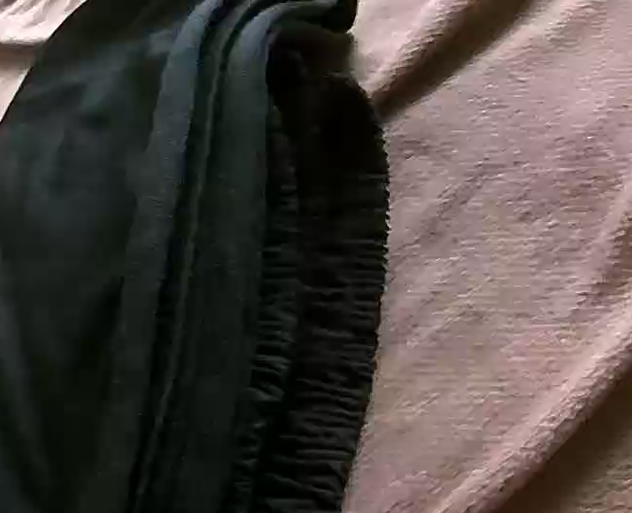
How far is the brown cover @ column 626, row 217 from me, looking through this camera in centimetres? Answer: 12.6 cm
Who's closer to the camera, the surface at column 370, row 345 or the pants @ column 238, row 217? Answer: the pants @ column 238, row 217
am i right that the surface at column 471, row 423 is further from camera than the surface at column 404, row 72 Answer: no
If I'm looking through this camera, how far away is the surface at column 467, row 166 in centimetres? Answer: 15.3 cm
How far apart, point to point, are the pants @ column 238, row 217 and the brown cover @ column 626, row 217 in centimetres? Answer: 8.5 cm
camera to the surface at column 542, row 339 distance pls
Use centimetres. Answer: 12.7 cm
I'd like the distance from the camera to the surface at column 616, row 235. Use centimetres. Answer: 12.6 cm
